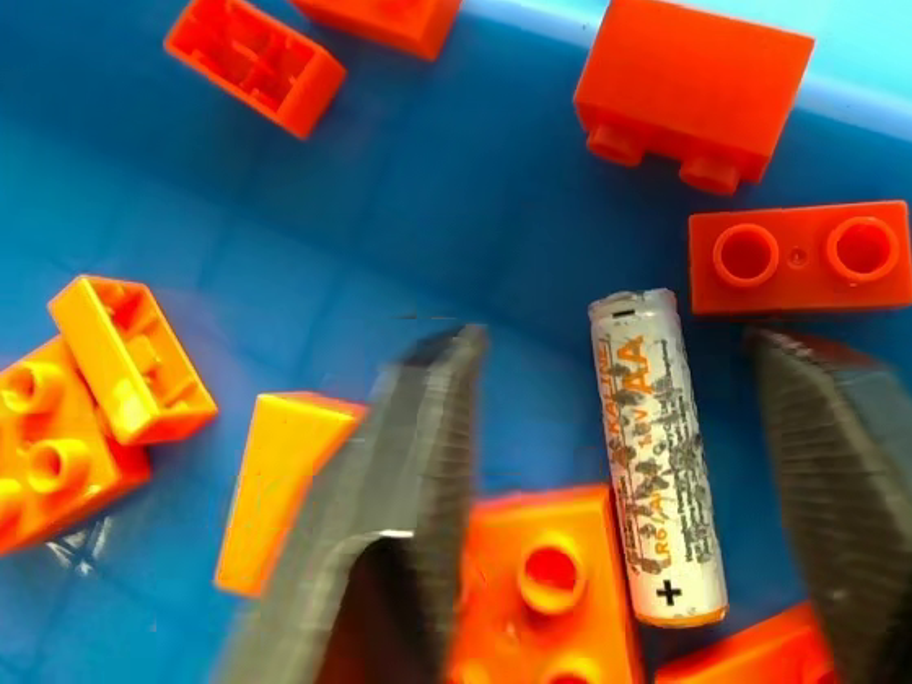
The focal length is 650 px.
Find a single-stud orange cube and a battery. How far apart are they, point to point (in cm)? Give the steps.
Single-stud orange cube: at (689, 85), depth ≈ 10.0 cm
Battery: at (657, 455), depth ≈ 10.0 cm
Difference in the image plane ≈ 5.7 cm
Depth difference = 10.0 − 10.0 = 0.0 cm
Total distance = √(difference in the image plane² + depth difference²) = √(5.7² + 0.0²) = 5.7 cm
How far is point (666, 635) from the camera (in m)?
0.104
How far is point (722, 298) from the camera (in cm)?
10.1
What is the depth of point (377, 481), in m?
0.067
